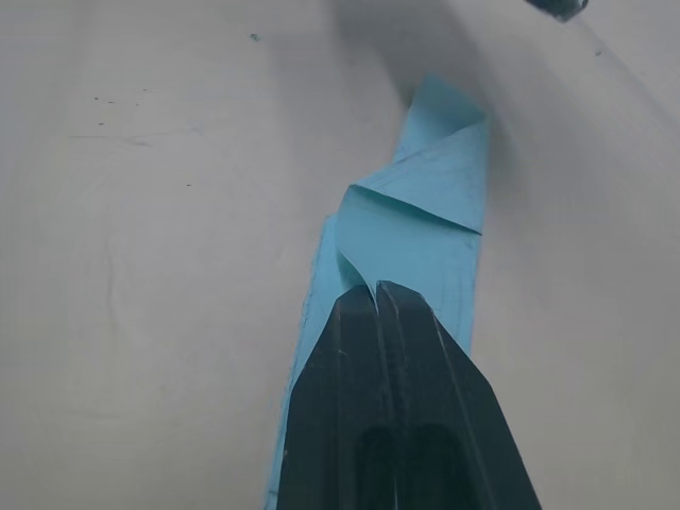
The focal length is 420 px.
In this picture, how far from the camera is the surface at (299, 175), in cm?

13.3 centimetres

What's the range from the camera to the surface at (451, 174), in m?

0.139 metres

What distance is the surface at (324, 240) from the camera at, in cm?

11.8 centimetres

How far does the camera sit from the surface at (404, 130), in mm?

149 millimetres

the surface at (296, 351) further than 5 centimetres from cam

yes

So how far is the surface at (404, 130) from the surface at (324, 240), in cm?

5.8 centimetres

